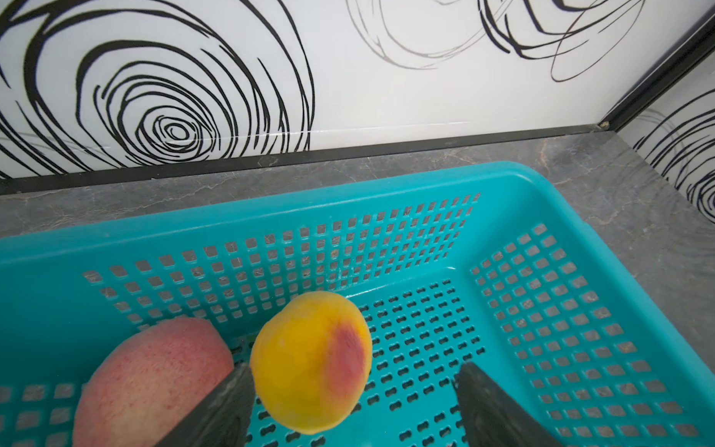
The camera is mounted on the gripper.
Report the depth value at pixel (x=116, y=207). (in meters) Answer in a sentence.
In this image, the depth of pixel (x=116, y=207) is roughly 0.234 meters.
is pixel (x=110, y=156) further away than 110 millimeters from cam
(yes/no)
yes
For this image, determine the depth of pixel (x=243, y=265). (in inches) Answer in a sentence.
The camera is separated from pixel (x=243, y=265) by 6.1 inches.
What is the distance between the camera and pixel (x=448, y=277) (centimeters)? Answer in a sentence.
Pixel (x=448, y=277) sits 26.2 centimeters from the camera.
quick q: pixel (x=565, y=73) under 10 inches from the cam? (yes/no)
no
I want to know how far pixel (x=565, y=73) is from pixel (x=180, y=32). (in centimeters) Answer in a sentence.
The actual distance between pixel (x=565, y=73) and pixel (x=180, y=32) is close to 51.3 centimeters.
